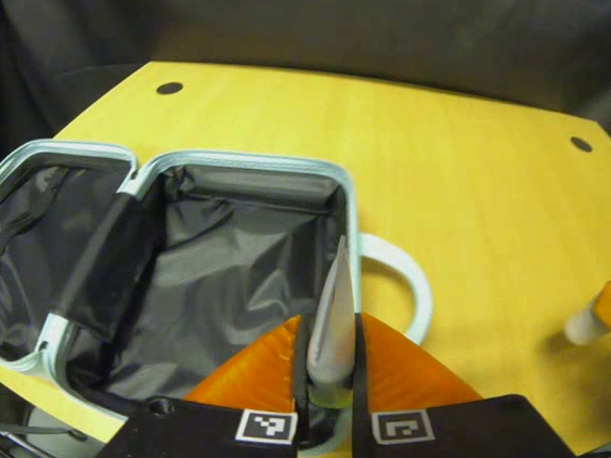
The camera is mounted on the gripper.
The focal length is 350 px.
Distance, the small pale blue suitcase seen at <249, 159> to point <308, 14>? Write numbers in words.
forty centimetres
Looking at this photo, would you say point <489, 106> is nearer to the camera than the small pale blue suitcase seen at <249, 159>?
no
What's the distance to point <252, 315> from the camera position? Write numbers in words.
thirty-one centimetres
